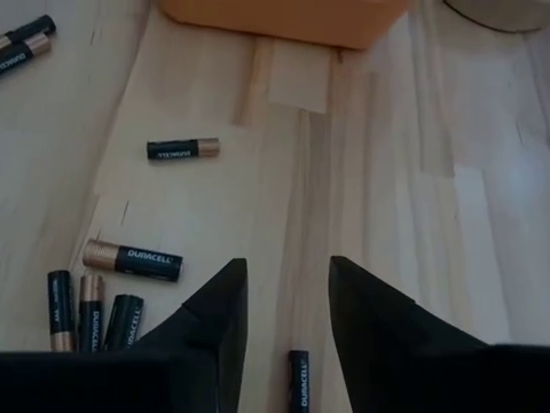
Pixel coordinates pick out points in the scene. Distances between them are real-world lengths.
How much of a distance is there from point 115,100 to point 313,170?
133mm

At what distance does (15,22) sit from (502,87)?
14.59 inches

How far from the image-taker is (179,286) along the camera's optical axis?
0.19m

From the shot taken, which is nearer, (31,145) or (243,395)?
(243,395)

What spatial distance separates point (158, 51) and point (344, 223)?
0.17 meters

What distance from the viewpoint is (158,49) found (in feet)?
0.82

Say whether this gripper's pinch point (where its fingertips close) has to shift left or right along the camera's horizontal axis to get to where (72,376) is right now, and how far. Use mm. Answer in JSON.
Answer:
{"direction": "left", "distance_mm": 21}

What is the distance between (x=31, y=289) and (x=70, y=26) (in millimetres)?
177

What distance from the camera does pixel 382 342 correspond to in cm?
6.9

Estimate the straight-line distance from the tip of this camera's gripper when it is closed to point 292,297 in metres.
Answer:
0.10

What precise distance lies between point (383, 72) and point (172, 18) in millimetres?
164

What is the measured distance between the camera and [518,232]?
0.870 feet

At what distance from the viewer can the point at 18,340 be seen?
0.16m

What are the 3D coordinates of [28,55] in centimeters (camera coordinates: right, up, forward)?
(-15.4, 9.4, 21.8)

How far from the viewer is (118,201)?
0.20m

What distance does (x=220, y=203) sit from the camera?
21.7 centimetres

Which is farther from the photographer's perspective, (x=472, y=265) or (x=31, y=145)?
(x=472, y=265)

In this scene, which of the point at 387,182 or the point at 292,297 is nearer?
the point at 292,297

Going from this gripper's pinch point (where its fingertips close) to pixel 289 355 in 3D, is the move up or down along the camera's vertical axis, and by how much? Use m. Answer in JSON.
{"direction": "down", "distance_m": 0.056}

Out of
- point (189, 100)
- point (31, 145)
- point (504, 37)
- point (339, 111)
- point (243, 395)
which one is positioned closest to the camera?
point (243, 395)

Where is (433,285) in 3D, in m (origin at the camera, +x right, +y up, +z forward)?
(0.095, -0.047, 0.232)

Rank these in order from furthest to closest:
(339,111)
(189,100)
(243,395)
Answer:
(339,111) > (189,100) > (243,395)

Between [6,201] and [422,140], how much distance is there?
10.56 inches

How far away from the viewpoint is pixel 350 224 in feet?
0.77

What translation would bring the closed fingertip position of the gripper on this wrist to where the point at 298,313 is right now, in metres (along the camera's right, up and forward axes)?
(0.011, -0.039, 0.094)

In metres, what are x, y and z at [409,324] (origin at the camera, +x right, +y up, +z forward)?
(0.024, -0.021, 0.067)

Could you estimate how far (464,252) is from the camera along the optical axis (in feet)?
0.81
